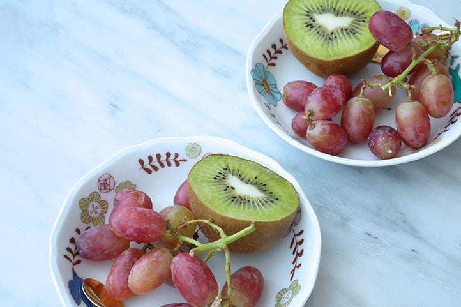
Straight-line distance, the kiwi half at [241, 201] to the green grape stem at [214, 248]: 3.0 centimeters.
The distance separating the pink grape at [138, 224] and the grape cluster at [378, 92] is roughly 14.6 centimeters.
Subtracting the depth of the pink grape at [138, 224] from that of the grape cluster at [378, 92] gives 6.6 centimeters.
In this photo, of the green grape stem at [214, 248] and the spot at pixel [63, 34], the one closer to the camera is the green grape stem at [214, 248].
The camera sees the kiwi half at [241, 201] at a depth of 32.6 centimeters.
The distance between the lens and the spot at pixel [88, 272] is 32.8 centimeters.
Measured from the camera, the spot at pixel [377, 240] is 35.3 centimeters away.
The scene depth at the spot at pixel [459, 50] is 39.6 centimeters.
